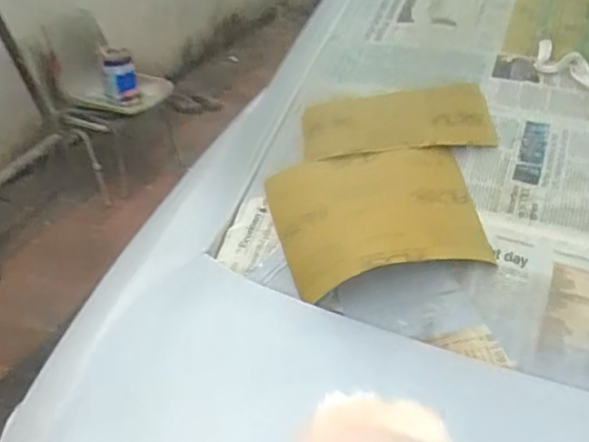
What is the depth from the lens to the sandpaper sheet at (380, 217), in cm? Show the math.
Edge pixels: (278, 239), (471, 196)
True size parallel to the image plane ~ 21.5 cm
Size in pixels = sqrt((471 - 278)**2 + (239 - 196)**2) = 198 px
Focal length ~ 560 px
Distance = focal length * true size / size in pixels = 560 * 21.5 / 198 = 60.8 cm
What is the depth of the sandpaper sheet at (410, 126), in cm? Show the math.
Edge pixels: (302, 128), (489, 114)
True size parallel to the image plane ~ 23.2 cm
Size in pixels = sqrt((489 - 302)**2 + (128 - 114)**2) = 188 px
Distance = focal length * true size / size in pixels = 560 * 23.2 / 188 = 69.1 cm
